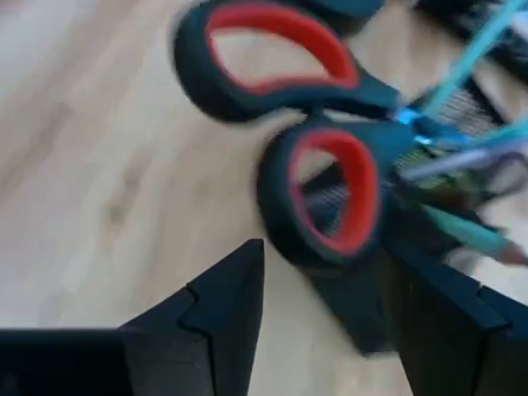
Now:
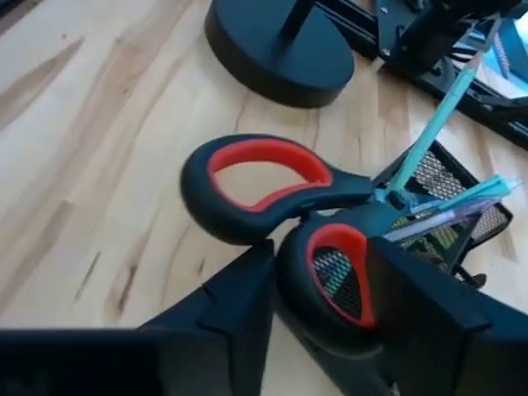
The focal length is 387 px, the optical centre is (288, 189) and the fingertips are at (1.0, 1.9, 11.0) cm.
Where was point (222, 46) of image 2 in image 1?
out of view
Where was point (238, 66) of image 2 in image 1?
out of view
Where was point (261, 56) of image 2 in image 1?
out of view
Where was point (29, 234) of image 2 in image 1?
[21, 135]
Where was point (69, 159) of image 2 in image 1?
[69, 60]
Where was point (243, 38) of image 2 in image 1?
out of view
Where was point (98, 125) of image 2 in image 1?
[103, 26]
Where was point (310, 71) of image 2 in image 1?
out of view
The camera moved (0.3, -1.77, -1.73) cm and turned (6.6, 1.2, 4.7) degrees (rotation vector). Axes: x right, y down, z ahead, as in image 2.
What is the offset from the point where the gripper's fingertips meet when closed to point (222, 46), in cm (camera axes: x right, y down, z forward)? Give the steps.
In image 1: out of view, so can't triangulate
Depth by eye ~ 32.7 cm
Right of the camera = (x - centre x) * depth / focal length = (222 - 288) * 32.7 / 387 = -5.6 cm
Down from the camera = (y - centre y) * depth / focal length = (46 - 189) * 32.7 / 387 = -12.1 cm
Offset = (right, down, depth) - fingertips = (-5.6, -12.1, 32.7) - (1.0, 1.9, 11.0) = (-6.6, -14.0, 21.7) cm
Between the fingers? no
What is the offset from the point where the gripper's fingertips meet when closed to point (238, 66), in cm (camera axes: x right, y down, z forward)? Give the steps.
In image 1: out of view, so can't triangulate
Depth by eye ~ 32.5 cm
Right of the camera ~ -4.2 cm
Down from the camera ~ -10.5 cm
Offset = (right, down, depth) - fingertips = (-4.2, -10.5, 32.5) - (1.0, 1.9, 11.0) = (-5.2, -12.4, 21.5) cm
Between the fingers? no
